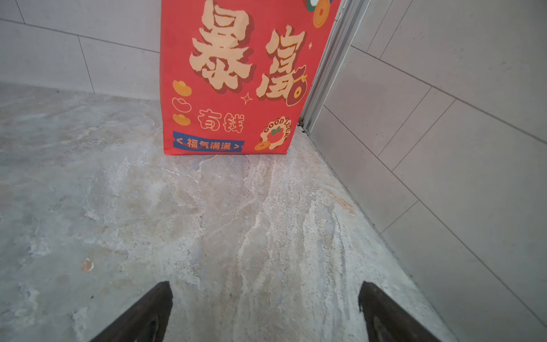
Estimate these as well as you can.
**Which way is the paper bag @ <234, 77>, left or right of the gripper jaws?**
Left

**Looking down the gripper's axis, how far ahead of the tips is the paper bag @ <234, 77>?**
0.205 meters

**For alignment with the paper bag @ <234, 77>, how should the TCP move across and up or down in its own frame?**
0.033 meters to the left / 0.091 meters up

